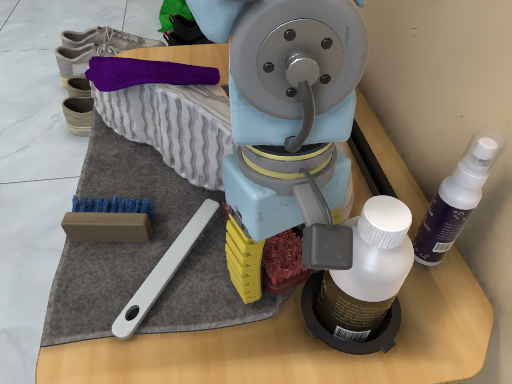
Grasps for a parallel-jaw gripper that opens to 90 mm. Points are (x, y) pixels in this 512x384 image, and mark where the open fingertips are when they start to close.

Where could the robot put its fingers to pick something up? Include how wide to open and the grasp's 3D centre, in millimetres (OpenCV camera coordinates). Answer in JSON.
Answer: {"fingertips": [[109, 197], [117, 257]], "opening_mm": 83, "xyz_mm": [-147, 34, 407]}

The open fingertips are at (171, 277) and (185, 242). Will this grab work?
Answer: No

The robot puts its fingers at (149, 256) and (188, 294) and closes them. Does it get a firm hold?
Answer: Yes

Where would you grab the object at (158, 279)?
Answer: [[155, 259], [190, 277]]

